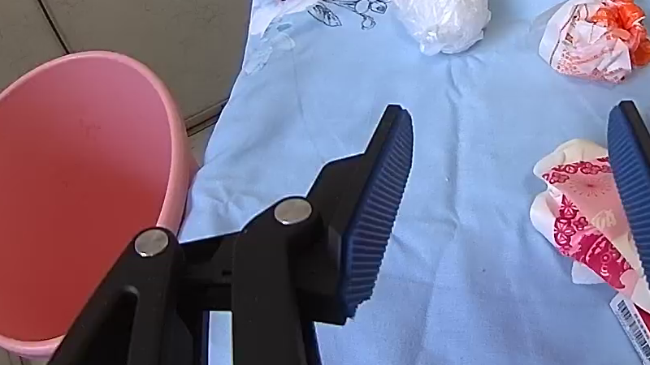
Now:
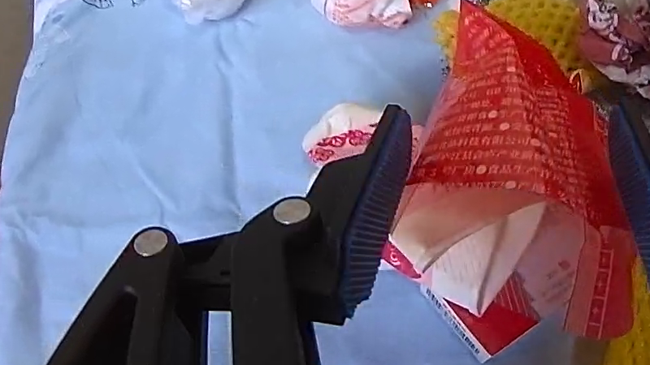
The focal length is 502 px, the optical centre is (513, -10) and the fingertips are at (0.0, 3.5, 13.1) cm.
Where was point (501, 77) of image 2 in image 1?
out of view
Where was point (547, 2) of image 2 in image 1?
out of view
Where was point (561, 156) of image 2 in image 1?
out of view
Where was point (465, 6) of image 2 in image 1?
out of view
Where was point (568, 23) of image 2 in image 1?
out of view
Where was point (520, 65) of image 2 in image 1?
out of view
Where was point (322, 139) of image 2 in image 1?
[556, 166]
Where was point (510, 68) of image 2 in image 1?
out of view
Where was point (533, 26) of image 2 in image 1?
out of view
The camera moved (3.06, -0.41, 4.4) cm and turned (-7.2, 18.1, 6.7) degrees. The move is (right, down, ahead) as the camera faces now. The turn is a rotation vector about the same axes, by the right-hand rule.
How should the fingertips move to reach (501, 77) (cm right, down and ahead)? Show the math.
Same point in image 1: out of view, so can't triangulate
Depth by eye ≈ 14.0 cm
Right of the camera = (x - centre x) * depth / focal length = (501 - 513) * 14.0 / 502 = -0.3 cm
Down from the camera = (y - centre y) * depth / focal length = (77 - (-10)) * 14.0 / 502 = 2.4 cm
Offset = (right, down, depth) - fingertips = (-0.3, 2.4, 14.0) - (0.0, 3.5, 13.1) = (-0.3, -1.1, 0.9) cm
Between the fingers? maybe
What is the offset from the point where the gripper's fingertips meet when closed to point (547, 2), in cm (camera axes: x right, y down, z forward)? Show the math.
Same point in image 1: out of view, so can't triangulate
Depth by eye ≈ 21.8 cm
Right of the camera = (x - centre x) * depth / focal length = (547 - 513) * 21.8 / 502 = 1.5 cm
Down from the camera = (y - centre y) * depth / focal length = (2 - (-10)) * 21.8 / 502 = 0.5 cm
Offset = (right, down, depth) - fingertips = (1.5, 0.5, 21.8) - (0.0, 3.5, 13.1) = (1.5, -3.0, 8.7) cm
Between the fingers? no
